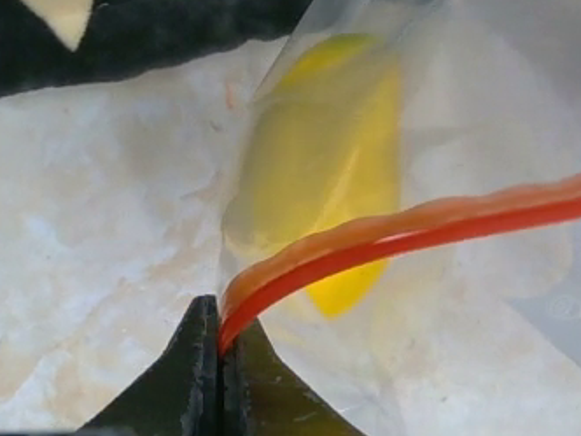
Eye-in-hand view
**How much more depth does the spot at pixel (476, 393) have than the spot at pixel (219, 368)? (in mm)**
302 mm.

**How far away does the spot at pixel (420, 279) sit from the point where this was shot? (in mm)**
402 mm.

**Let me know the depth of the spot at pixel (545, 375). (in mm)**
415 mm.

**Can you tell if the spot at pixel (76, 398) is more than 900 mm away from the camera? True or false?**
False.

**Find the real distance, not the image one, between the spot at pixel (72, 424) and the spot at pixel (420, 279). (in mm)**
212 mm.

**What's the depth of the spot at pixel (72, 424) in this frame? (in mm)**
361 mm.

